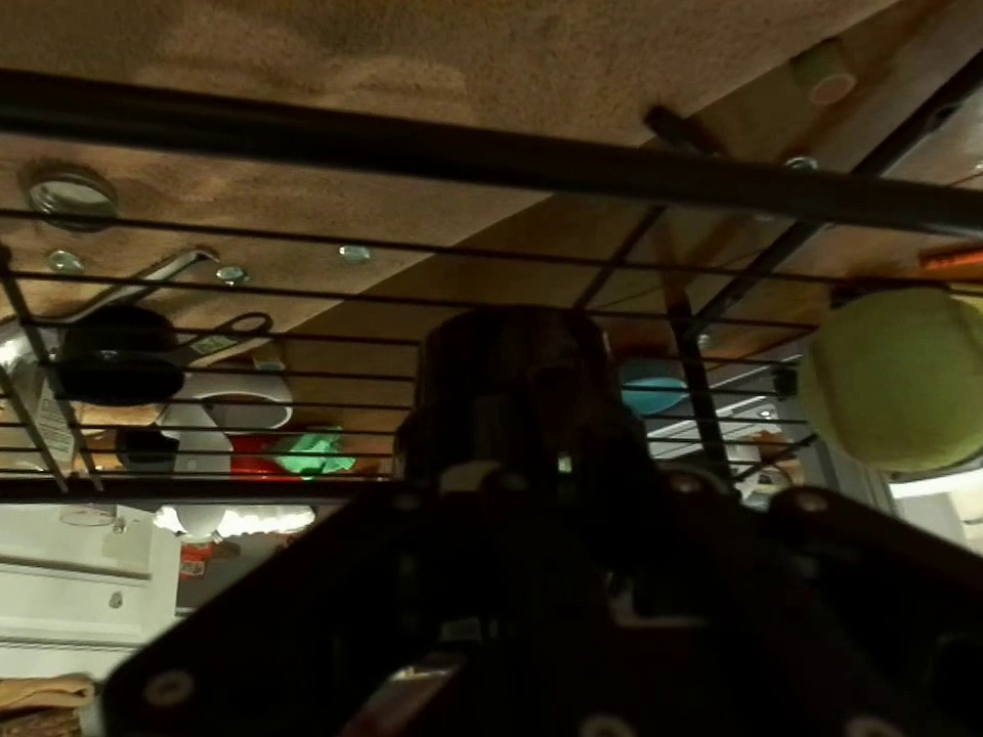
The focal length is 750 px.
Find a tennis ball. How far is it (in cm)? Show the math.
Location: (910, 380)
Edge pixels: (864, 465), (955, 296)
Apparent size = √((955 - 864)² + (465 - 296)²) = 192 px
Actual size ≈ 6.4 cm
Depth = focal length × actual size / apparent size = 750 × 6.4 / 192 = 25.0 cm
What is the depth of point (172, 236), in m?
0.43
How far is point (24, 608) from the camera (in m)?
1.70
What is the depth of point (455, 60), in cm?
33.3
